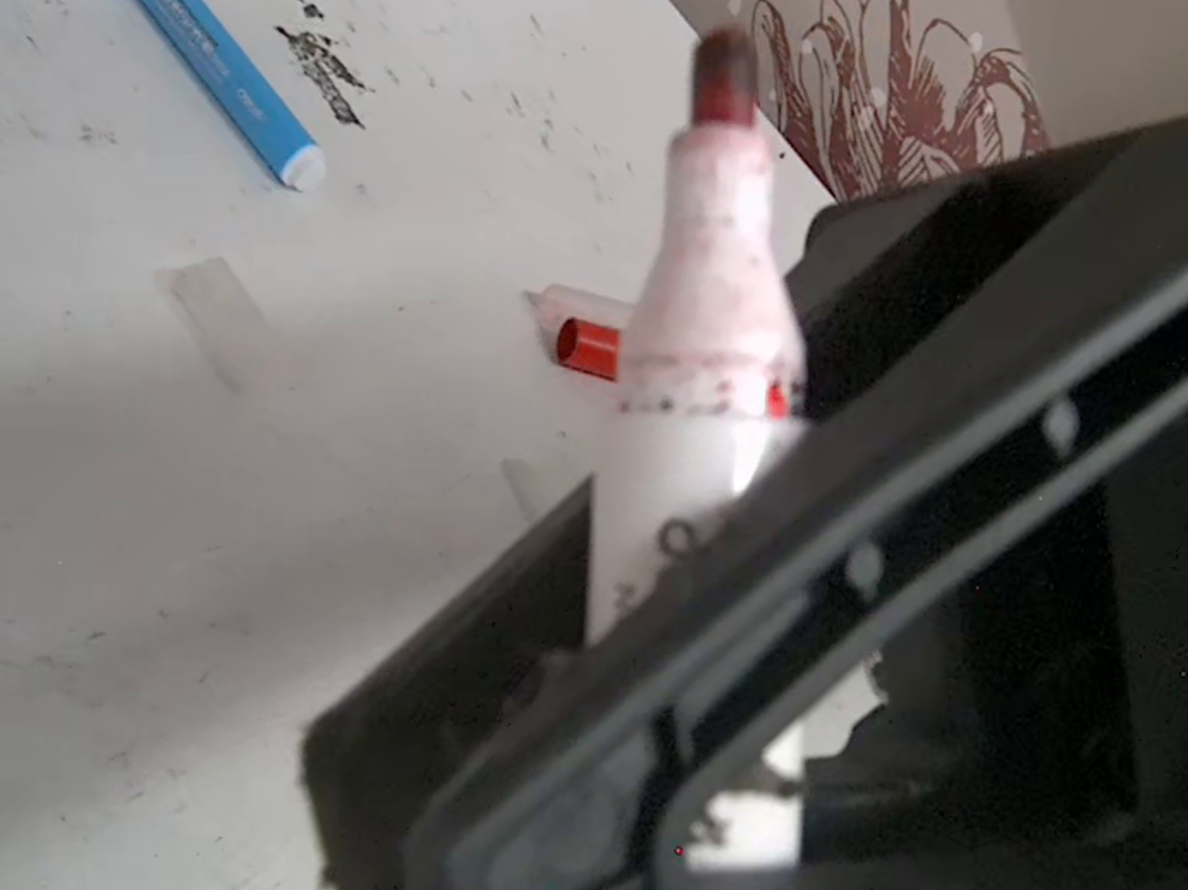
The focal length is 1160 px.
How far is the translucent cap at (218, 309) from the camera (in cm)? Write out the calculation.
True size ~ 3.7 cm
Edges: (192, 264), (258, 378)
Size in pixels = sqrt((258 - 192)**2 + (378 - 264)**2) = 132 px
Depth = focal length * true size / size in pixels = 1160 * 3.7 / 132 = 32.5 cm
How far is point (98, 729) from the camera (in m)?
0.24
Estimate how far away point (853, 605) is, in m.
0.07
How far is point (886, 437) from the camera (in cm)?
7.5
